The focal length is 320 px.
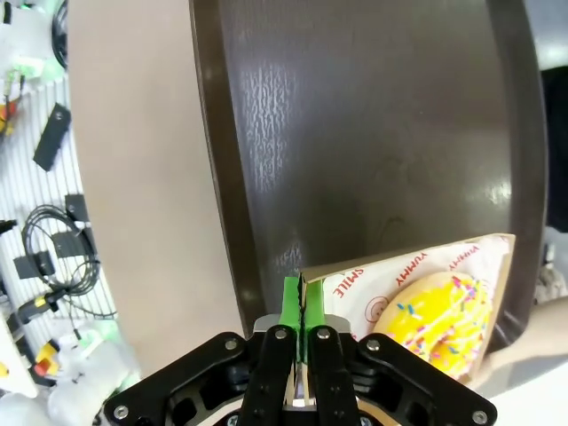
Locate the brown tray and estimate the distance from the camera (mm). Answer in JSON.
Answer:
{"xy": [354, 133], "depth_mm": 441}

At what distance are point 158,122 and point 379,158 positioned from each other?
0.333 metres

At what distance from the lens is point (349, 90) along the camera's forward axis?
425 millimetres

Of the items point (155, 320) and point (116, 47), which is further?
point (155, 320)

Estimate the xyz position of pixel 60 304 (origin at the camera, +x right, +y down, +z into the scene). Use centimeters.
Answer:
(-59.9, 22.5, 67.8)

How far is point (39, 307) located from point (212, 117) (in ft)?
2.265

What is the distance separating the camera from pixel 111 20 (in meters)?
0.403

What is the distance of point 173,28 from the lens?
0.412 m

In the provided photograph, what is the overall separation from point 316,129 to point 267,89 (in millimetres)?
89

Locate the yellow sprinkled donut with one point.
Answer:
(443, 311)

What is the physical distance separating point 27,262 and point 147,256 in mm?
486

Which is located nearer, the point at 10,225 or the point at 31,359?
the point at 10,225

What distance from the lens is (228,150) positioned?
17.67 inches

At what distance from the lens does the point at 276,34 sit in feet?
1.322

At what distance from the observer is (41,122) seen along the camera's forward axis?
576 millimetres

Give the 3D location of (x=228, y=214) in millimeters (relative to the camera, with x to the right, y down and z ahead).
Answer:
(-89, -7, 472)

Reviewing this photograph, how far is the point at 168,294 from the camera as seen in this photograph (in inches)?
20.00

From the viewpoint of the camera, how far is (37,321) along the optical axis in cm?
70.0

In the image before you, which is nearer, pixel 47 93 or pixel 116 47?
pixel 116 47
